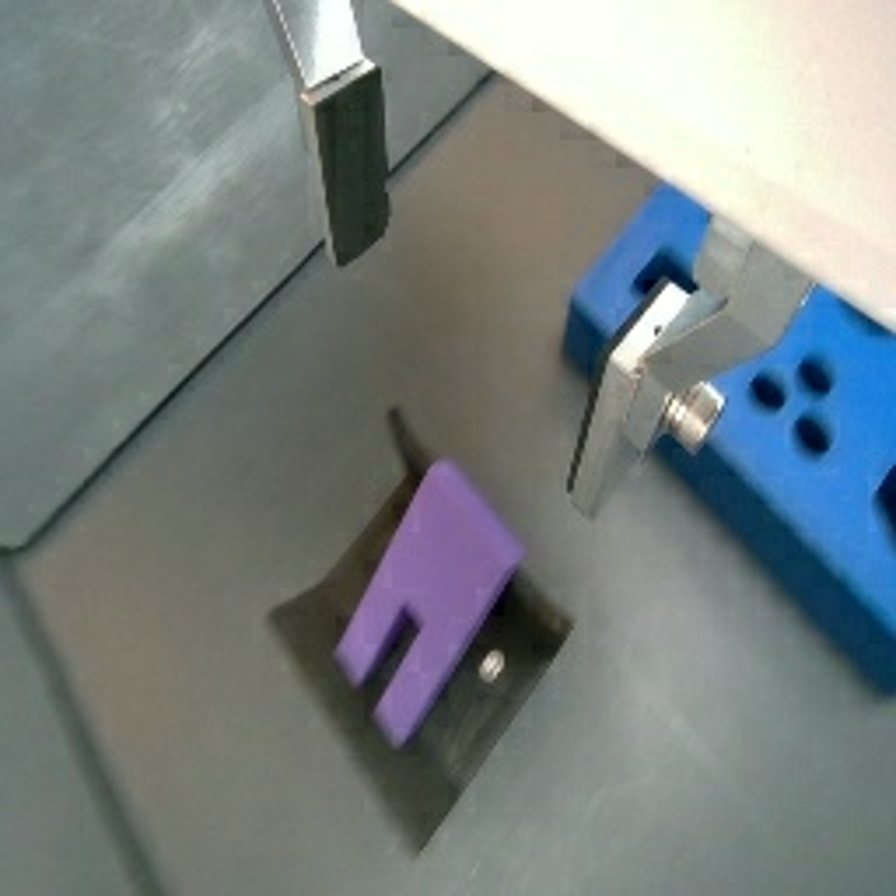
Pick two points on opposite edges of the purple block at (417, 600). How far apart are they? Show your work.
True size ~ 5.5 cm
Edges: (377, 576), (473, 634)
Size in pixels = sqrt((473 - 377)**2 + (634 - 576)**2) = 112 px
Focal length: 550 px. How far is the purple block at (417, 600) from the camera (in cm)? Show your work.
Depth = focal length * true size / size in pixels = 550 * 5.5 / 112 = 27.0 cm
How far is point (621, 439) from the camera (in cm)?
12.5
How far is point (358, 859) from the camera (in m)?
0.288
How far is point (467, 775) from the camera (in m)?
0.289
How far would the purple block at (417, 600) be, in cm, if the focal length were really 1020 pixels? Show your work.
Depth = focal length * true size / size in pixels = 1020 * 5.5 / 112 = 50.1 cm
